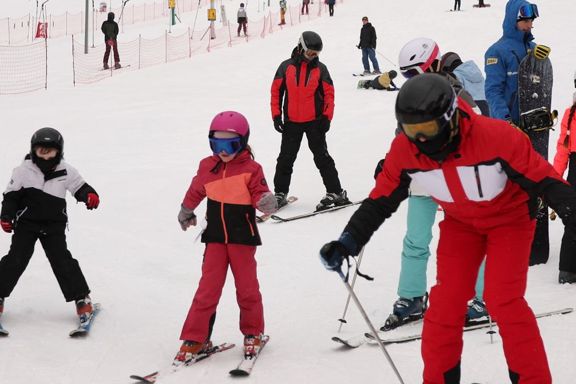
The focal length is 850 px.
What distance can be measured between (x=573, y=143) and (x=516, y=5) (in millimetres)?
1210

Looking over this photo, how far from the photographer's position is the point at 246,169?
15.8ft

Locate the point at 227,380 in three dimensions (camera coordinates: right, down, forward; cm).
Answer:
(-32, 99, 456)

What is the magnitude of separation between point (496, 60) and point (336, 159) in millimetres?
5215

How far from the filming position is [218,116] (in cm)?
477

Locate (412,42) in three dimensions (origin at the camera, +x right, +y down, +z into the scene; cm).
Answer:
(78, -94, 539)

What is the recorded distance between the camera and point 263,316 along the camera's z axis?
5275mm

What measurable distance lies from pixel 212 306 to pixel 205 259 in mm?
266

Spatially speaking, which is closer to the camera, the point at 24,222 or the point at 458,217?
the point at 458,217

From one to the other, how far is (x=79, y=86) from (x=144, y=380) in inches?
617

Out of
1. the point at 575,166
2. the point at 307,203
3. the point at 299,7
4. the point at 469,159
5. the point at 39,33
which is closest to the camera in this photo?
the point at 469,159

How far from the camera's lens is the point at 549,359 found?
4.62 metres

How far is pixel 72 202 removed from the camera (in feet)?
31.5

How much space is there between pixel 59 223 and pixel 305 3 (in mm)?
29407

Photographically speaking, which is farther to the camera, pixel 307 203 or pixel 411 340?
pixel 307 203

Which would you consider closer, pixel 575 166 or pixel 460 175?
pixel 460 175

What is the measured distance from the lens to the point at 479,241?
11.8ft

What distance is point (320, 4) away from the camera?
35.9 meters

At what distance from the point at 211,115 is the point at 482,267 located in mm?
10203

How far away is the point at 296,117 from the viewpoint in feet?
27.8

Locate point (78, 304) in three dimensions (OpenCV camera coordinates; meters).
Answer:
(-1.34, 0.72, 5.42)

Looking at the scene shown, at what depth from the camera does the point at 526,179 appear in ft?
11.0

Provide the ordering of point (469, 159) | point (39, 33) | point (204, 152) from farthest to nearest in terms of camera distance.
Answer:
point (39, 33) → point (204, 152) → point (469, 159)
